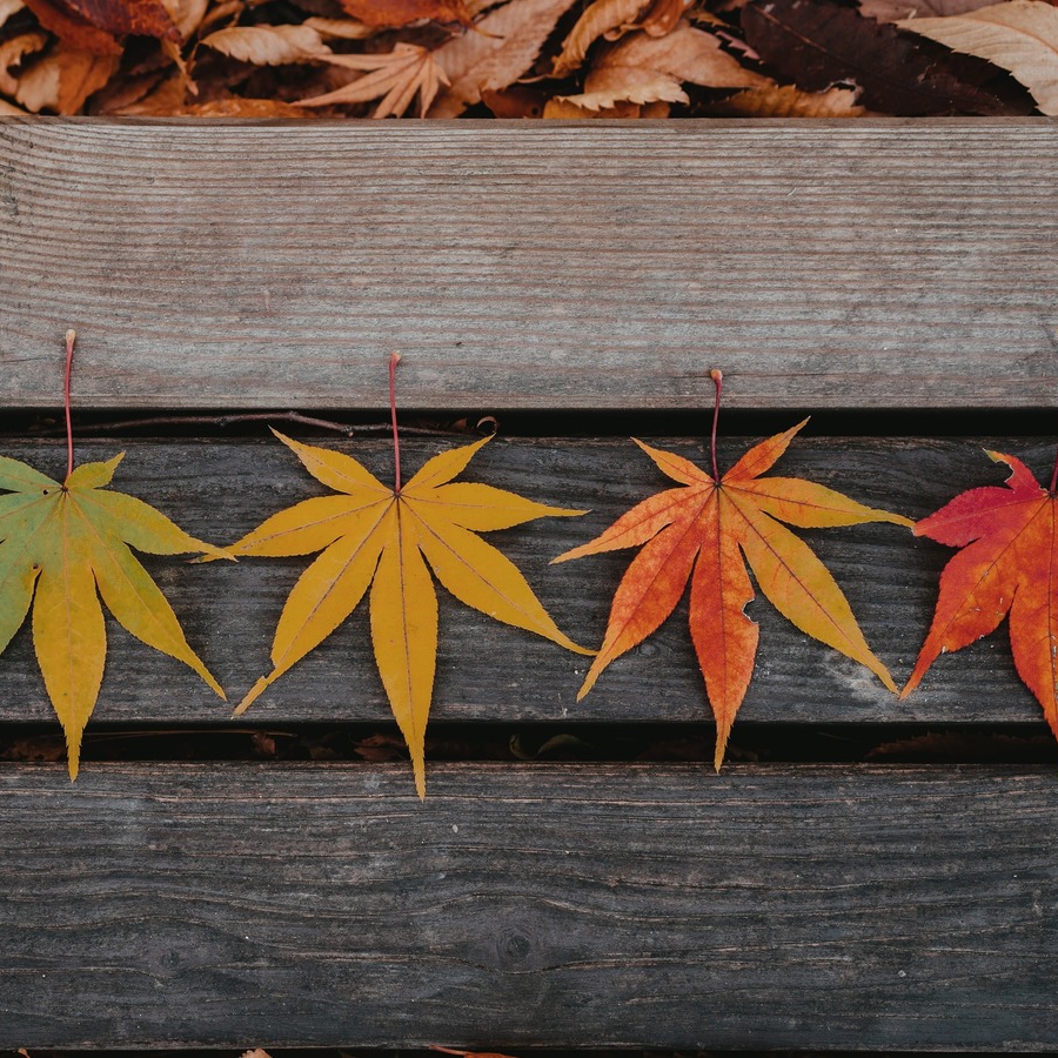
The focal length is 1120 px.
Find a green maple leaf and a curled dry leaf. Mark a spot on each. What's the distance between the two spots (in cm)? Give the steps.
Green maple leaf: pixel (53, 581), depth ≈ 27.6 cm
Curled dry leaf: pixel (661, 71), depth ≈ 32.1 cm
Offset in the image plane ≈ 21.5 cm
Depth offset = 32.1 − 27.6 = 4.5 cm
Total distance = √(offset in the image plane² + depth offset²) = √(21.5² + 4.5²) = 22.0 cm
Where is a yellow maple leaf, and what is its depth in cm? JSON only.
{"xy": [399, 571], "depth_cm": 27.6}
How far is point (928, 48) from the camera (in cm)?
30.9
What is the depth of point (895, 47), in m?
0.31
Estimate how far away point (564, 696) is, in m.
0.29
